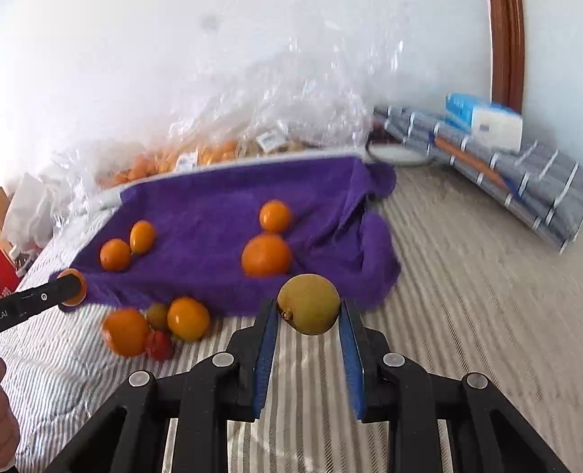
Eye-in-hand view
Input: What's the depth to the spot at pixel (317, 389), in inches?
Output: 6.2
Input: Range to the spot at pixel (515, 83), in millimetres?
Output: 365
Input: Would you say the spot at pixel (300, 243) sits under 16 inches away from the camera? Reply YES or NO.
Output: YES
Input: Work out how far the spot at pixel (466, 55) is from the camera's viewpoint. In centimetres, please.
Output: 39.0
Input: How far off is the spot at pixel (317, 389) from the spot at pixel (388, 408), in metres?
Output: 0.110
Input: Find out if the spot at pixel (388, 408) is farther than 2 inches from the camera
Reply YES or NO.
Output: YES
